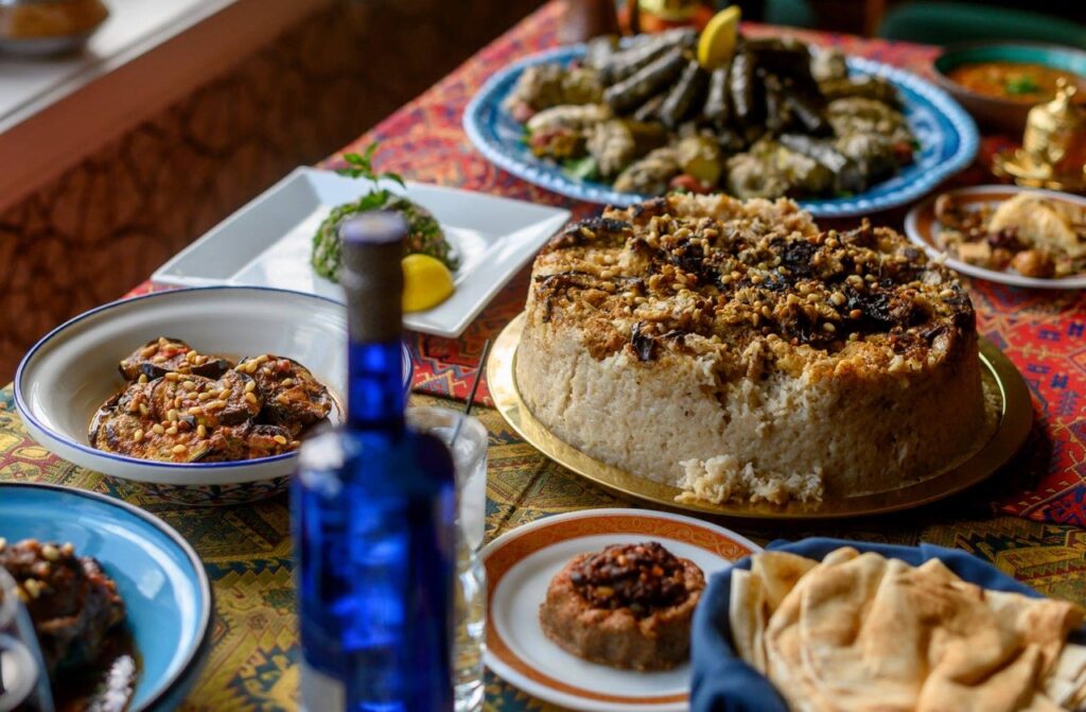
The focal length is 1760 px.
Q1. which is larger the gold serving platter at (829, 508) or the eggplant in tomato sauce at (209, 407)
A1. The gold serving platter

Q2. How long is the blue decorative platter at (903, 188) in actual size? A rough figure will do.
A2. 0.47m

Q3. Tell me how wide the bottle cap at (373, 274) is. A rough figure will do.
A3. 0.03m

